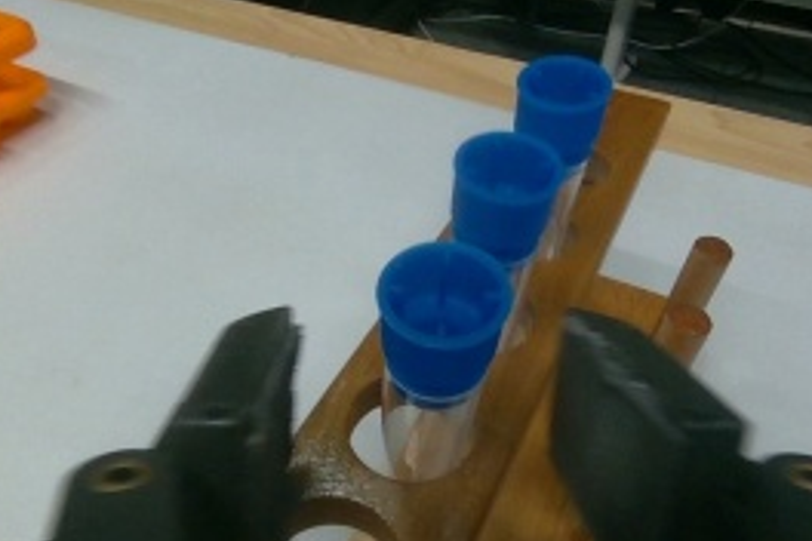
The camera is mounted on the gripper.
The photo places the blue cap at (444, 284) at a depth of 8 centimetres.
